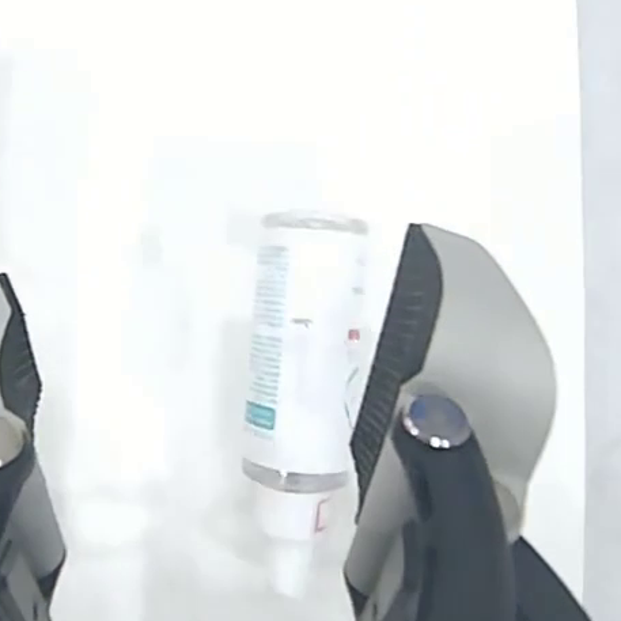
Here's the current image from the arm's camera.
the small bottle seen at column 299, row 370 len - 11.6 cm
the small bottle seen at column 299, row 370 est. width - 3.6 cm
